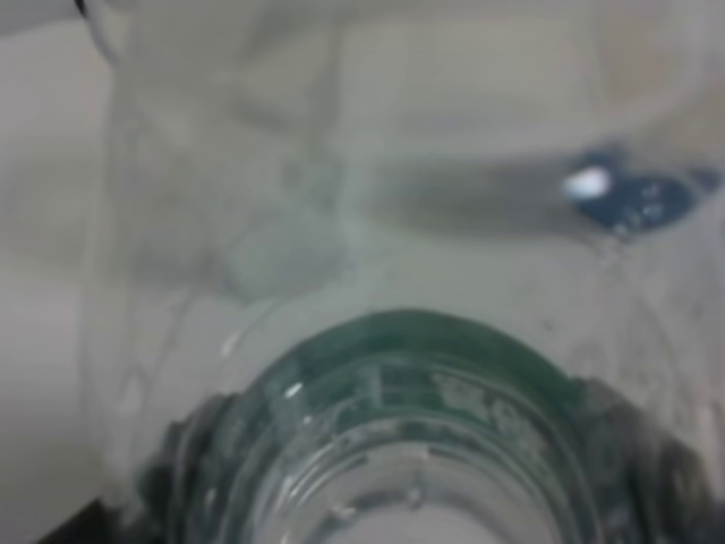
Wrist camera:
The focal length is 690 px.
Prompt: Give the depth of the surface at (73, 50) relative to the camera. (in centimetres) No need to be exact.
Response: approximately 32 cm

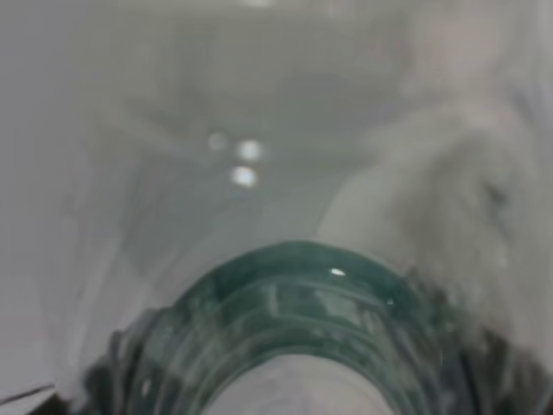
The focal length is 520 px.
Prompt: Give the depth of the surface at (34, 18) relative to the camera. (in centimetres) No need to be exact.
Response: approximately 26 cm

